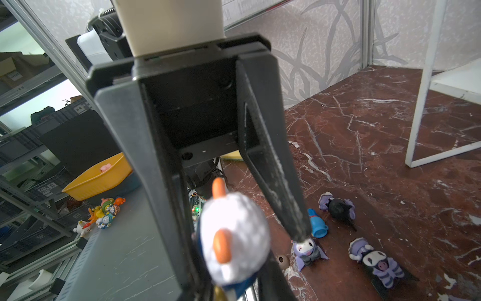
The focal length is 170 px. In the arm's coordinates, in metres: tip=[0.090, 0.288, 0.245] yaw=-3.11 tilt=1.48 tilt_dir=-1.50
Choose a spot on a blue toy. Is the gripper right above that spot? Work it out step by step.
Blue toy: at (317, 223)
Spot straight below the gripper: (232, 248)
Gap right in the image ≈ 0.073 m
Gap up in the image ≈ 0.133 m
Image right, in the arm's axes = (cos(yaw), sin(yaw)) = (cos(-3.11), sin(-3.11)) = (-1.000, -0.032)
Image up, in the arm's axes = (-sin(yaw), cos(yaw)) = (0.032, -1.000)
Move = gap right × image right + gap up × image up = 0.073 × (-1.000, -0.032) + 0.133 × (0.032, -1.000) = (-0.069, -0.135) m
Target = tip + move = (0.090, 0.288) + (-0.069, -0.135) = (0.021, 0.153) m
Length of the move = √((-0.069)² + (-0.135)²) = 0.152 m
Lined up (within 0.02 m)? 0.152 ≥ 0.02, so no
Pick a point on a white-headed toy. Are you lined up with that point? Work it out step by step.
White-headed toy: at (234, 234)
Spot straight below the gripper: (232, 248)
Gap right in the image ≈ 0.017 m
Gap up in the image ≈ -0.019 m (as if seen from straight overhead; perspective puts the point's pixel above the landing spot)
Image right, in the arm's axes = (cos(yaw), sin(yaw)) = (cos(-3.11), sin(-3.11)) = (-1.000, -0.032)
Image up, in the arm's axes = (-sin(yaw), cos(yaw)) = (0.032, -1.000)
Move = gap right × image right + gap up × image up = 0.017 × (-1.000, -0.032) + (-0.019) × (0.032, -1.000) = (-0.018, 0.018) m
Target = tip + move = (0.090, 0.288) + (-0.018, 0.018) = (0.072, 0.306) m
Length of the move = √((-0.018)² + 0.018²) = 0.025 m
Lined up (within 0.02 m)? 0.025 ≥ 0.02, so no
